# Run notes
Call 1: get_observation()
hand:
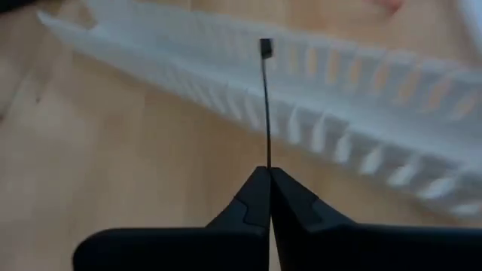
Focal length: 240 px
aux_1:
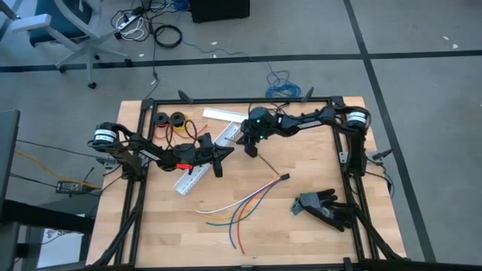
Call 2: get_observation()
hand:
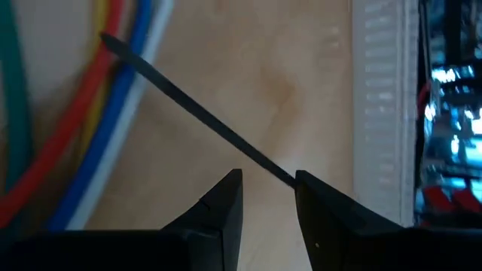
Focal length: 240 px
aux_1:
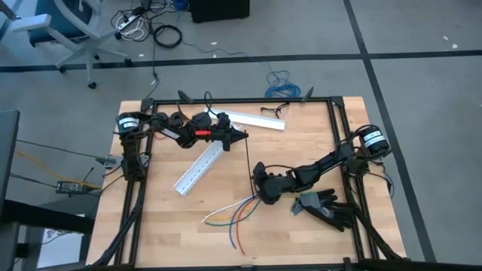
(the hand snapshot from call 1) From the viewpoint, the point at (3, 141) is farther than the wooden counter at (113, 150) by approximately 4.4 cm.
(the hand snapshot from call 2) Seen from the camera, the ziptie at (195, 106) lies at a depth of 11.3 cm.
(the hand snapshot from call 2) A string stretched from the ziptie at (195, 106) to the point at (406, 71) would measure 21.4 cm.
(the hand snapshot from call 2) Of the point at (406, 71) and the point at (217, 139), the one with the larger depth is the point at (406, 71).
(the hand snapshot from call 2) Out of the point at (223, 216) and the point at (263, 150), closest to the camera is the point at (223, 216).
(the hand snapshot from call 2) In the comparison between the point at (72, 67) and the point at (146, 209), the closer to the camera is the point at (72, 67).
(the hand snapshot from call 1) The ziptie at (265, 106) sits 14.1 cm from the camera.
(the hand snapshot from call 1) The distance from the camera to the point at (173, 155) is 18.8 cm.
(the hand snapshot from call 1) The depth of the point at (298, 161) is 16.1 cm.
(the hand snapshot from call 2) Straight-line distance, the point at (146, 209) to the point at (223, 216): 5.2 cm.
